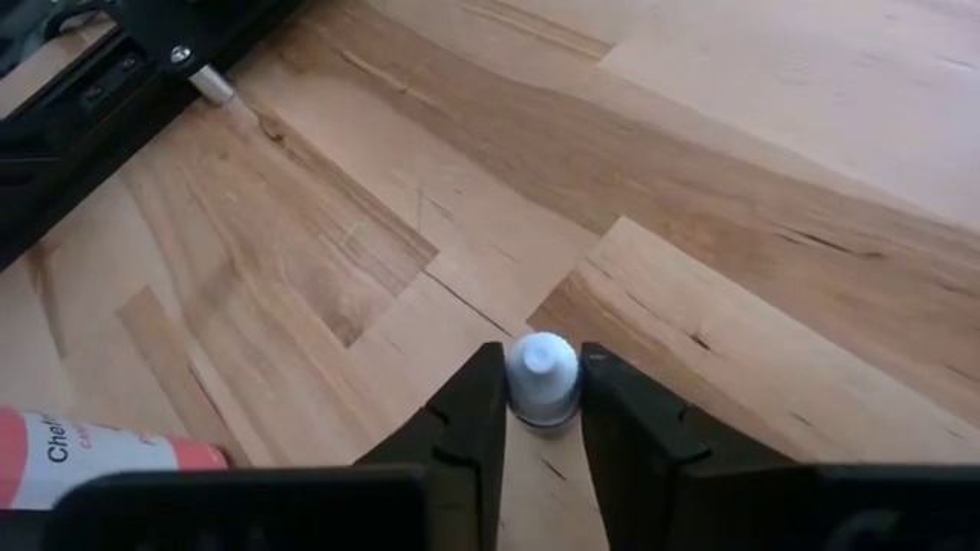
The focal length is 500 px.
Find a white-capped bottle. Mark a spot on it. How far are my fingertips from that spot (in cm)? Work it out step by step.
Where the fingertips would meet: pixel (545, 360), depth: about 10.9 cm
White-capped bottle: pixel (542, 375), depth: about 9.3 cm
Forward = object depth - fingertip depth = 9.3 - 10.9 = -1.6 cm
Right of the fingertips: about -0.2 cm
Down from the fingertips: about 0.0 cm
Straight-line distance = sqrt(forward^2 + right^2 + down^2) = sqrt((-1.6)^2 + (-0.2)^2 + 0.0^2) = 1.6 cm
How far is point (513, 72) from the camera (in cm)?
19.0
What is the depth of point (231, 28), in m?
0.228
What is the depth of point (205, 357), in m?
0.173
